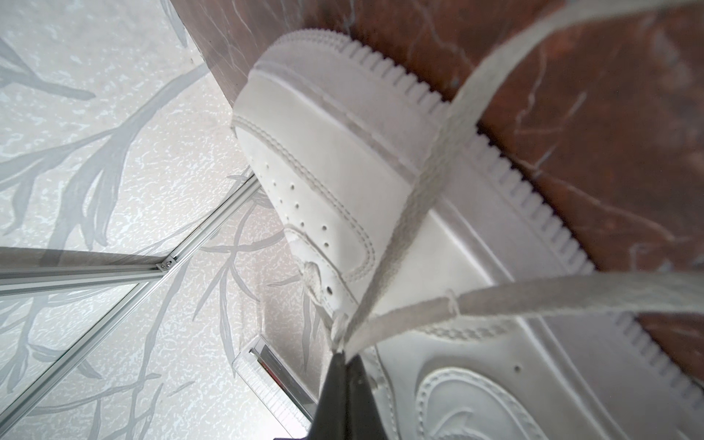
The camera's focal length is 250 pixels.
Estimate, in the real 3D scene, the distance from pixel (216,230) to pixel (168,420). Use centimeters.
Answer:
48.8 cm
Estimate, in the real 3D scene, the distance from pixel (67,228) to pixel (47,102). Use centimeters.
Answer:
21.3 cm
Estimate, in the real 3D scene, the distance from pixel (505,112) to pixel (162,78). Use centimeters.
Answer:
41.6 cm
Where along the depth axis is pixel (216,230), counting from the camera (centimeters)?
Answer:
73.4 cm
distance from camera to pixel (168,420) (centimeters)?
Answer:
66.4 cm
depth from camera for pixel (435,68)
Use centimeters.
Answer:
7.6 cm
